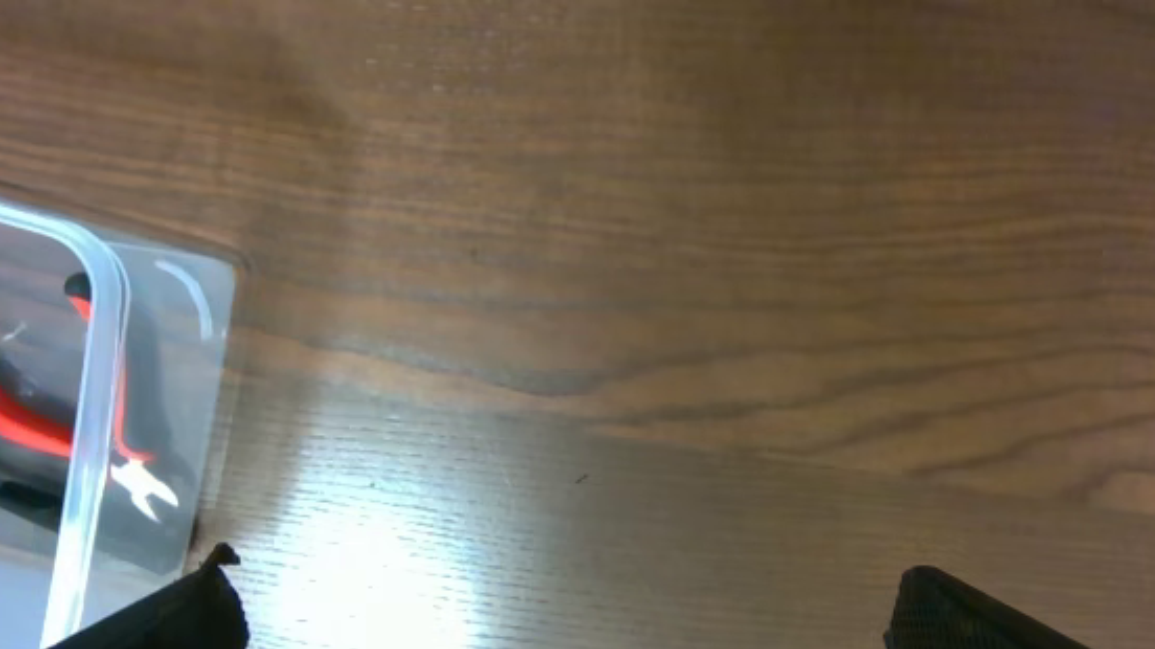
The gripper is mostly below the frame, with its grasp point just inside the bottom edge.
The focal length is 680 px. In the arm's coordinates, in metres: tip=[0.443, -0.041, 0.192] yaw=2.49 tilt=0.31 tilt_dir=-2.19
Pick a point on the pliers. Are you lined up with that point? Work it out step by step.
Pliers: pixel (3, 415)
Where the gripper would land: (568, 400)
Gap right in the picture ≈ -0.248 m
Gap up in the picture ≈ -0.007 m
Picture right, in the arm's axes = (cos(yaw), sin(yaw)) = (cos(2.49), sin(2.49)) = (-0.795, 0.606)
Picture up, in the arm's axes = (-sin(yaw), cos(yaw)) = (-0.606, -0.795)
Move = gap right × picture right + gap up × picture up = -0.248 × (-0.795, 0.606) + (-0.007) × (-0.606, -0.795) = (0.201, -0.145) m
New position = tip + move = (0.443, -0.041) + (0.201, -0.145) = (0.644, -0.186) m
Length of the move = √(0.201² + (-0.145)²) = 0.248 m
Lined up (within 0.02 m)? 0.248 ≥ 0.02, so no
